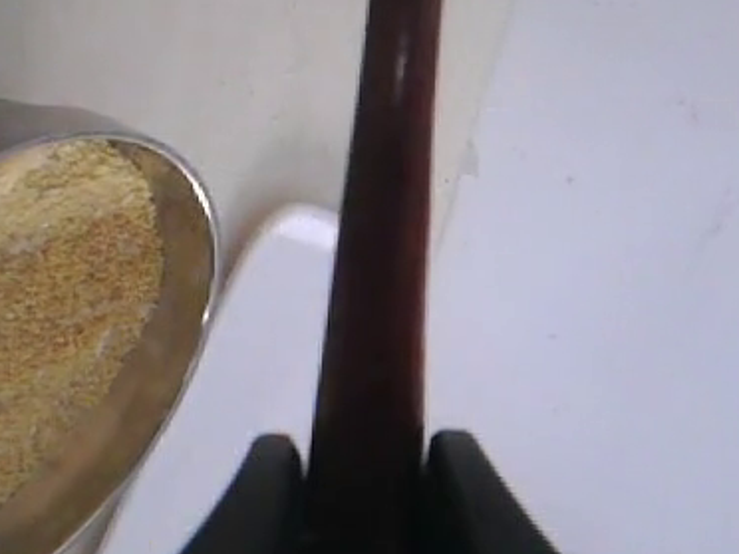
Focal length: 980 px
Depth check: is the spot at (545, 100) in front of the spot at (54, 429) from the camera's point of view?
No.
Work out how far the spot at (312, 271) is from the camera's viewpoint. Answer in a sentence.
Along the camera's viewing axis, the spot at (312, 271) is 48.1cm out.
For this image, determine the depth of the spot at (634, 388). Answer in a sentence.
The camera sees the spot at (634, 388) at a depth of 57.3cm.
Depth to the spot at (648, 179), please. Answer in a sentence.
In this image, the depth of the spot at (648, 179) is roughly 53.3cm.
